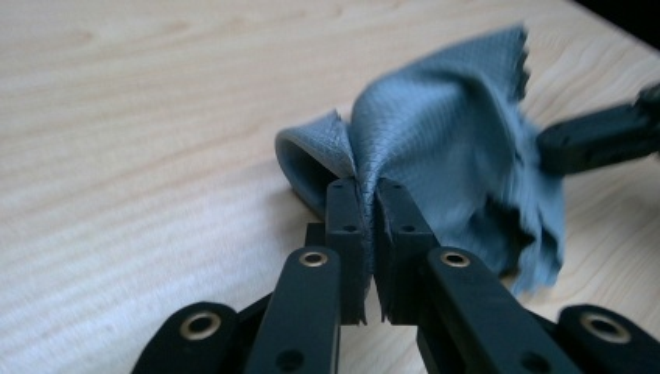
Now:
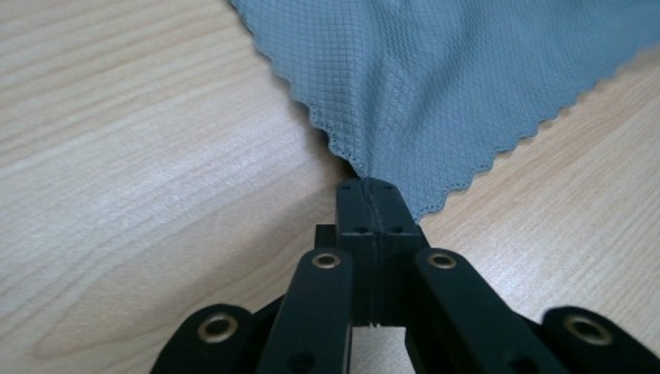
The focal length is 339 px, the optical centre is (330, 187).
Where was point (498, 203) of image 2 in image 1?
out of view
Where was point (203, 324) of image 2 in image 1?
on the gripper
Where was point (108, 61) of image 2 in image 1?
[31, 331]
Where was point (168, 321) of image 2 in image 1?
out of view
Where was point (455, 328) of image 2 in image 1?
on the gripper
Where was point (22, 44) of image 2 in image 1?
out of view
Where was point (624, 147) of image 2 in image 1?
out of view
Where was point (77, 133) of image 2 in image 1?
out of view
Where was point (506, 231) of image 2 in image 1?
out of view
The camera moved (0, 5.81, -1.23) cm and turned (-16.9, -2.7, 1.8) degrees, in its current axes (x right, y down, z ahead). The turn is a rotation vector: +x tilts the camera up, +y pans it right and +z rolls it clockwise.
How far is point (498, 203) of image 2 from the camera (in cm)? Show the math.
Match in image 1: out of view, so can't triangulate
Depth ≈ 12.8 cm
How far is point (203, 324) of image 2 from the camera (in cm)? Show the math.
Match in image 1: it moves with the camera, so can't triangulate
Depth ≈ 5.8 cm
